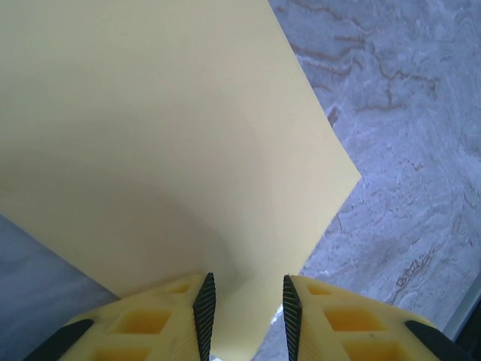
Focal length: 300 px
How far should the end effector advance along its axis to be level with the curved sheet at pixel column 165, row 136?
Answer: Roughly 0.010 metres
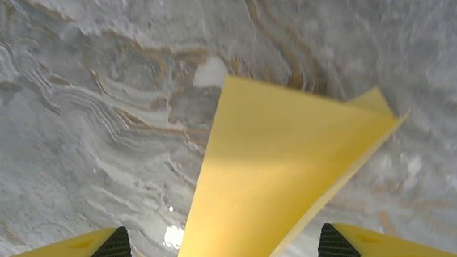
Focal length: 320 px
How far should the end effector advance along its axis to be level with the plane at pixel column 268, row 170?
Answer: Roughly 0.061 metres
